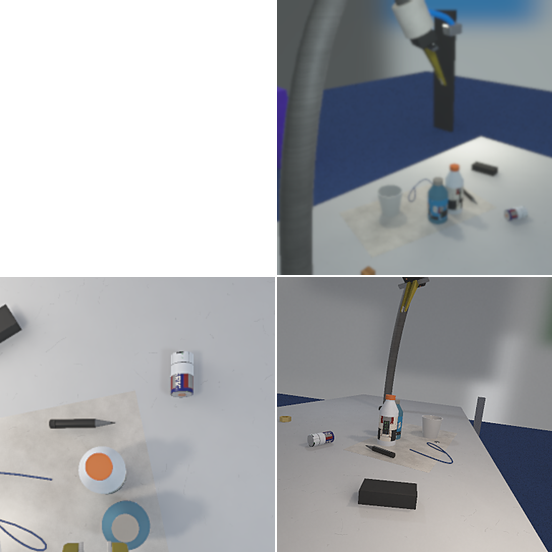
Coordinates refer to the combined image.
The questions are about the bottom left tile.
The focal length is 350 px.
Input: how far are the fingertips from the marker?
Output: 16.4 inches.
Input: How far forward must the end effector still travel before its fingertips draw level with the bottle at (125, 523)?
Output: 9.2 inches.
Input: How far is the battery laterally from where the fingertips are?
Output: 5.0 inches right.
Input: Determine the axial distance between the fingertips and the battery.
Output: 16.1 inches.
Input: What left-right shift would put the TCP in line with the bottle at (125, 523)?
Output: 1.3 inches right.
